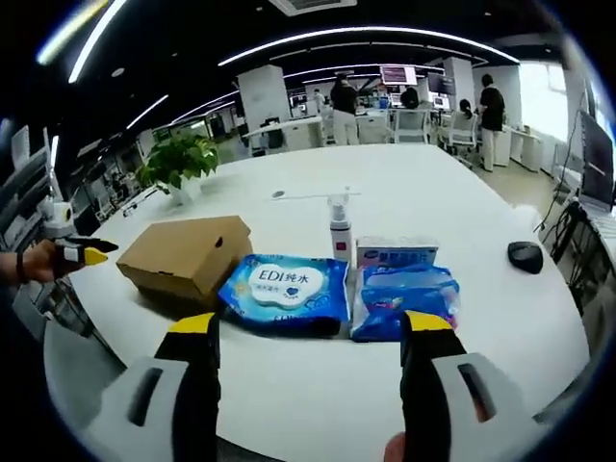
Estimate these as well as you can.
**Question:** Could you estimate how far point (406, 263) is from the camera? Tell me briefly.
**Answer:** The depth of point (406, 263) is 0.258 metres.

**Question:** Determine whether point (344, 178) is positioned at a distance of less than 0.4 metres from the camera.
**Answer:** No.

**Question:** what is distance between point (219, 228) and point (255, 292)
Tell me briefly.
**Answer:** The vector from point (219, 228) to point (255, 292) has a length of 0.124 metres.

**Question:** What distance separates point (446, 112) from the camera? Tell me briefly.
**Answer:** Along the camera's viewing axis, point (446, 112) is 2.366 metres out.

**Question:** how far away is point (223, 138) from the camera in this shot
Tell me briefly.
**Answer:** The estimated depth of point (223, 138) from the camera is 5.183 metres.

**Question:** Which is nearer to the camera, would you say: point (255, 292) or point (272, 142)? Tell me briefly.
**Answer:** Checking point (255, 292) against point (272, 142), the one with less depth is point (255, 292).

